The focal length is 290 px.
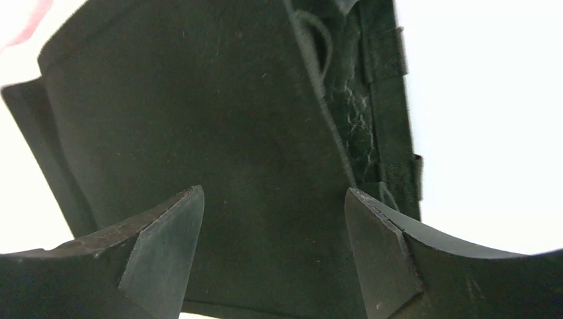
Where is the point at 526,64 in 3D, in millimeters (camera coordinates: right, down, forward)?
(176, -67, 203)

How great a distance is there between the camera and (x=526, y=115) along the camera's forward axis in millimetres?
212

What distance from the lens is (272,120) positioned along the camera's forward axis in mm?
145

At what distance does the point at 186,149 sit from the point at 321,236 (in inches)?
3.91

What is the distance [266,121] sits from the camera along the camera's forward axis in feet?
0.480

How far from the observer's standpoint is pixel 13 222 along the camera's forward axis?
0.854 feet

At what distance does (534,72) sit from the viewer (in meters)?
0.202

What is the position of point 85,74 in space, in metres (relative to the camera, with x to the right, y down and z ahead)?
(-0.129, -0.056, 0.191)

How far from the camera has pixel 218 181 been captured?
18.2 cm

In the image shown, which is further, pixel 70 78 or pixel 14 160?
pixel 14 160

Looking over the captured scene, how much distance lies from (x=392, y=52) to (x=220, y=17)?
0.558ft

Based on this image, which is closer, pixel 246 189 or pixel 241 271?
pixel 246 189

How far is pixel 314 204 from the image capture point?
164 mm

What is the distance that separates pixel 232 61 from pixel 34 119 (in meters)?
0.247

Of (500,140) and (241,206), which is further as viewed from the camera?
(500,140)

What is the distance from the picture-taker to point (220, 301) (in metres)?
0.243

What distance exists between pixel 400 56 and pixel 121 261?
0.248m
